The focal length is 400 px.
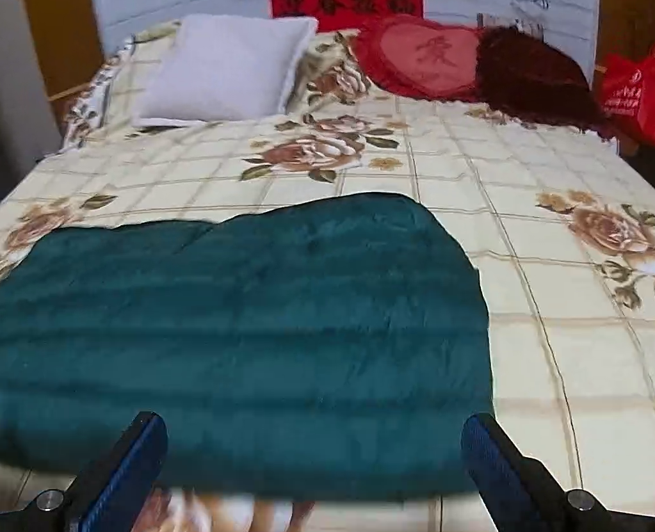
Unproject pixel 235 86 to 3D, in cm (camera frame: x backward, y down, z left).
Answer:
(-89.0, -45.0, 21.9)

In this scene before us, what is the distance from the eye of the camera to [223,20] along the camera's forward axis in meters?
0.933

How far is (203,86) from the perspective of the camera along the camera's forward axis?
0.888 m

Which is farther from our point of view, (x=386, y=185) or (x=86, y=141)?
(x=86, y=141)

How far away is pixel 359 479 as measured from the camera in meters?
0.213

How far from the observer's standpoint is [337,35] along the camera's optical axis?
1.102m

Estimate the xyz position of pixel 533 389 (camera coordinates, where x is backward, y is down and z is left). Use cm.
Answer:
(-27.6, 9.5, -16.7)

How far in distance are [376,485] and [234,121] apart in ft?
2.849

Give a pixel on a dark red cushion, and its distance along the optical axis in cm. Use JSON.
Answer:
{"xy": [536, 79], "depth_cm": 102.9}

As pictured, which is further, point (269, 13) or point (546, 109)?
point (269, 13)

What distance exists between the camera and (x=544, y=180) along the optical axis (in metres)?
0.573

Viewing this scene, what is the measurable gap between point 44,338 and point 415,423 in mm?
318

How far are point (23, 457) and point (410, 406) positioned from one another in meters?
0.304

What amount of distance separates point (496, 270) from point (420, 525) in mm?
275

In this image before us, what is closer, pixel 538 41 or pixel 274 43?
pixel 274 43

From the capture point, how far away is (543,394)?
0.890ft

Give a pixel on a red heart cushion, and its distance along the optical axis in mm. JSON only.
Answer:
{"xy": [424, 54], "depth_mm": 1050}

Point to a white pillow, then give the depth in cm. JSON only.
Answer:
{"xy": [228, 70], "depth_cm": 89.1}

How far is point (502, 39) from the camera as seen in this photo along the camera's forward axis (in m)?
1.036

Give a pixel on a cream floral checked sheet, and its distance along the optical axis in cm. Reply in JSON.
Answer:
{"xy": [593, 367], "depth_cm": 28.4}

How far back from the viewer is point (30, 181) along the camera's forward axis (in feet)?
2.335
